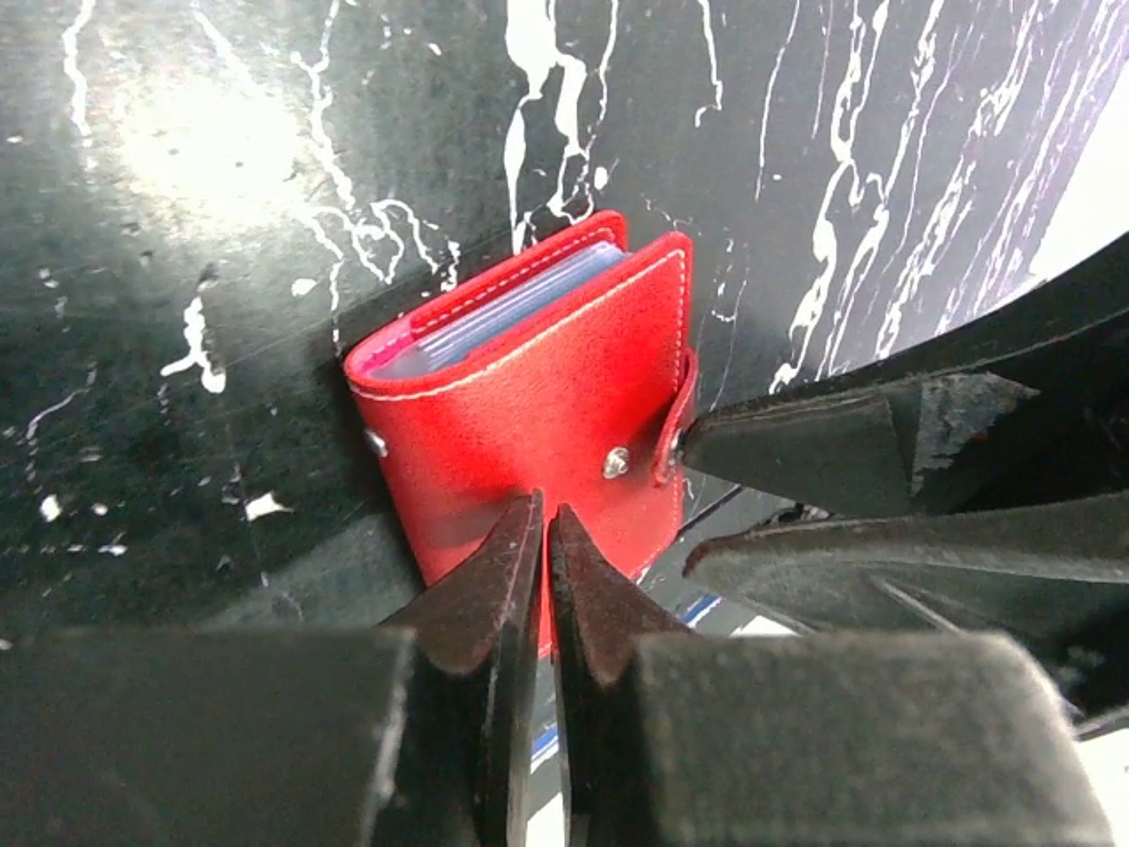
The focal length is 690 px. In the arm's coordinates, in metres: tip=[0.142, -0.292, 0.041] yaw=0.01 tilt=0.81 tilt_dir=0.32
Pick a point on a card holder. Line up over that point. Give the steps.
Card holder: pixel (531, 422)
Spot straight below the gripper: (466, 460)
Offset right in the picture ~ 0.001 m
Offset up in the picture ~ 0.023 m
Picture right, in the arm's axes = (cos(yaw), sin(yaw)) = (cos(0.01), sin(0.01)) = (1.000, 0.010)
Picture up, in the arm's axes = (-sin(yaw), cos(yaw)) = (-0.010, 1.000)
Move = offset right * picture right + offset up * picture up = 0.001 * (1.000, 0.010) + 0.023 * (-0.010, 1.000) = (0.001, 0.023) m
Goal = tip + move = (0.142, -0.292) + (0.001, 0.023) = (0.143, -0.269) m
Distance to move = sqrt(0.001**2 + 0.023**2) = 0.023 m
Lined up to begin with (within 0.02 m)? 0.023 >= 0.02, so no
